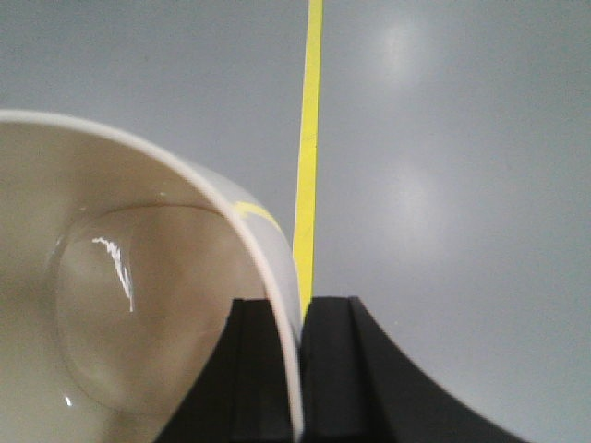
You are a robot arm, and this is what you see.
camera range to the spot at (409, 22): 6.3 feet
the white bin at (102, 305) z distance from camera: 0.6 feet
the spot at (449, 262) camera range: 4.0 feet
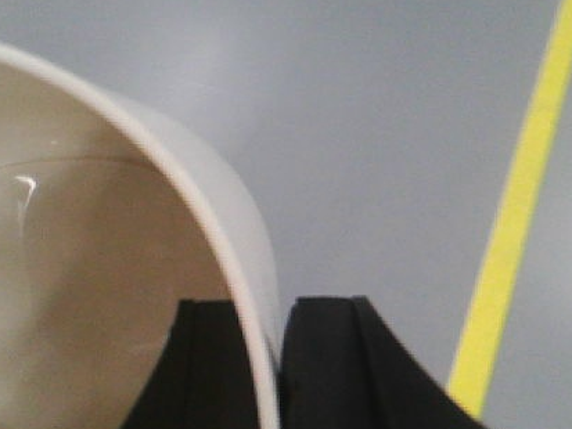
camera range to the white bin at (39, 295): 0.6 feet
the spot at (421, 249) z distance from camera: 4.1 feet
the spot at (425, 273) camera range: 4.0 feet
